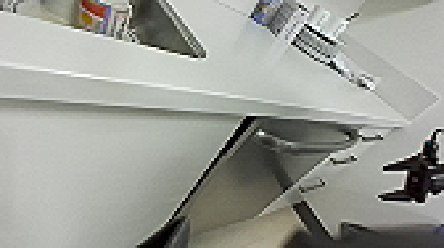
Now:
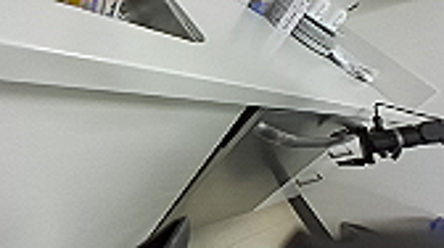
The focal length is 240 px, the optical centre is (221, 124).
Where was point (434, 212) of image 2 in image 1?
[440, 220]
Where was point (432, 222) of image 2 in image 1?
[436, 228]
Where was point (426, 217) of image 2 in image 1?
[433, 224]
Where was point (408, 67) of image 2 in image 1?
[410, 74]
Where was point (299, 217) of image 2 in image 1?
[304, 224]
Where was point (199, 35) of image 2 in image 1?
[202, 51]
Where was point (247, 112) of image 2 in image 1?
[246, 121]
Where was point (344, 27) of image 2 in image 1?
[344, 35]
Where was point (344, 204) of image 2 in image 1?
[349, 210]
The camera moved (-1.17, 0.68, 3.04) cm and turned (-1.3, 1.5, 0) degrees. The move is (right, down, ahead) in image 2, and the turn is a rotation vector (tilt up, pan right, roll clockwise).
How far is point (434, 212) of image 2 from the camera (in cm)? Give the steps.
Match in image 1: (440, 220)
Lens distortion: small
Without the rotation = (440, 220) rotated by (1.3, -1.5, 0) degrees = (427, 212)
Shift in x = 427 - 434 = -7 px, too small to triangulate
Depth by eye: about 113.8 cm
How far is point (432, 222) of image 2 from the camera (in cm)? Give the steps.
Match in image 1: (436, 228)
Lens distortion: small
Without the rotation = (436, 228) rotated by (1.3, -1.5, 0) degrees = (423, 219)
Shift in x = 423 - 432 = -9 px, too small to triangulate
Depth by eye: about 114.2 cm
